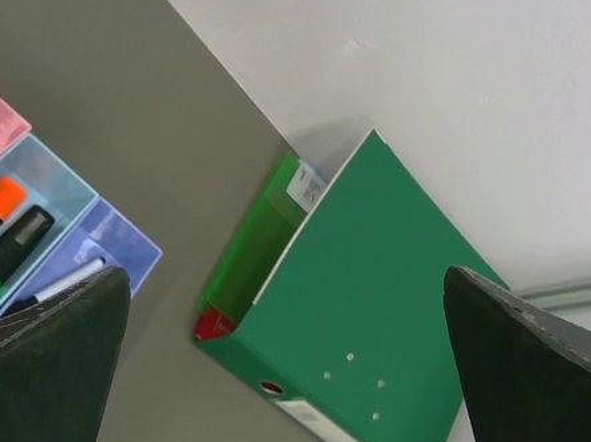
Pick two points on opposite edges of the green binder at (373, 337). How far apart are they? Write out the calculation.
Real size ≈ 29.8 cm
Edges: (302, 424), (459, 234)
Apparent size = √((459 - 302)² + (424 - 234)²) = 246 px
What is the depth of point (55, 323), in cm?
10.1
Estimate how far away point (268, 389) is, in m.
0.546
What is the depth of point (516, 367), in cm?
10.1
